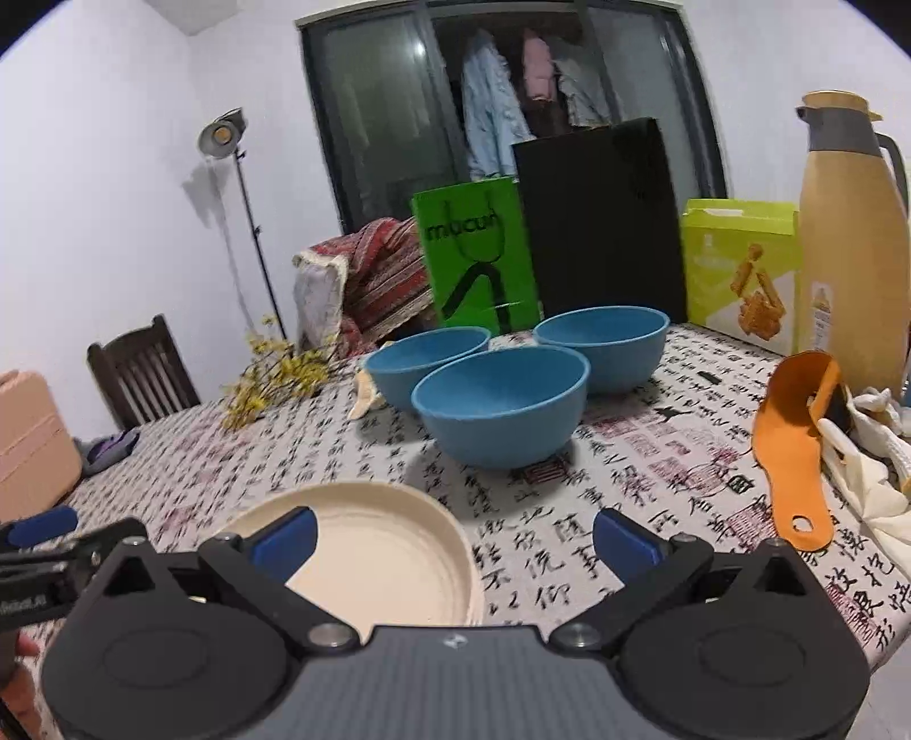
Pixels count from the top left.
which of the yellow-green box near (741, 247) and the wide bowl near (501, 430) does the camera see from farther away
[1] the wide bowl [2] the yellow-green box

2

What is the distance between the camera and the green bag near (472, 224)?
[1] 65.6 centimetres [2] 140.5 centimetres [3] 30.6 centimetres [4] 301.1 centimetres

1

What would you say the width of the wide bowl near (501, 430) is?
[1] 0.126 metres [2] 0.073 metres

1

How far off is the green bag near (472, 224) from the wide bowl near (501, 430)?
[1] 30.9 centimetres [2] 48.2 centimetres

2

